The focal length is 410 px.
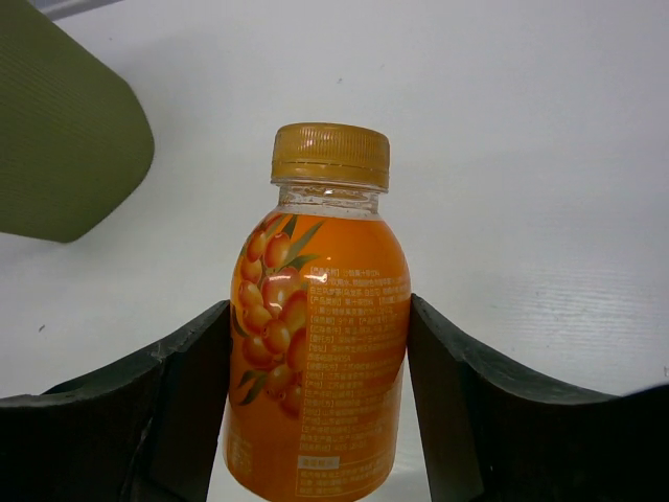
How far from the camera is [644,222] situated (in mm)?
293

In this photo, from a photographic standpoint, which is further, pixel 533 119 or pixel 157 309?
pixel 157 309

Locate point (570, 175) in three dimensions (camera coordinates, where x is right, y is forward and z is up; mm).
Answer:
(181, 318, 61)

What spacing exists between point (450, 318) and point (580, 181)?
0.476 feet

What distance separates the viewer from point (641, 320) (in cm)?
28.2

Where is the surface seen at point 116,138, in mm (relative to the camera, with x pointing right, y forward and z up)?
(-241, 450, 127)

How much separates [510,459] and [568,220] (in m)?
0.30

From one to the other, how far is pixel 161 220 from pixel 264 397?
0.40 metres

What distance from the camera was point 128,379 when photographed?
0.08m

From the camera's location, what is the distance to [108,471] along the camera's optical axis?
65mm

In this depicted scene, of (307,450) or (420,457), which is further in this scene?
(420,457)

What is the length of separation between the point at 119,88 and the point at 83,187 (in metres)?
0.13

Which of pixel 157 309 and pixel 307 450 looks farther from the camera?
pixel 157 309

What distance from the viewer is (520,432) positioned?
0.180 feet

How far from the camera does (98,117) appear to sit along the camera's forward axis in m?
0.43

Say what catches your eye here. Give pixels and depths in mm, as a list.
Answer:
- orange bottle [322,303]: 112 mm

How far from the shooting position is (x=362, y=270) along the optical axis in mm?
118

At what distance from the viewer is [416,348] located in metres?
0.13
